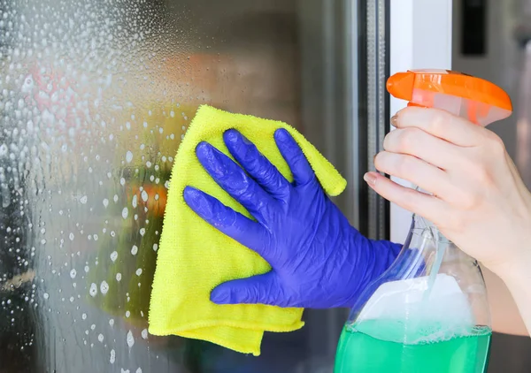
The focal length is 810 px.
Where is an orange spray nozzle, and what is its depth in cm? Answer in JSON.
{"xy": [452, 94], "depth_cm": 59.8}
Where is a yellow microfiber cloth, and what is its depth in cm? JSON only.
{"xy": [216, 250], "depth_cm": 69.8}
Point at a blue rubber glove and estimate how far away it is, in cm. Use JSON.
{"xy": [287, 230], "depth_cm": 72.1}
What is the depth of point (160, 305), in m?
0.658
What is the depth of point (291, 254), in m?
0.724
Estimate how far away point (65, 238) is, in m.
0.636
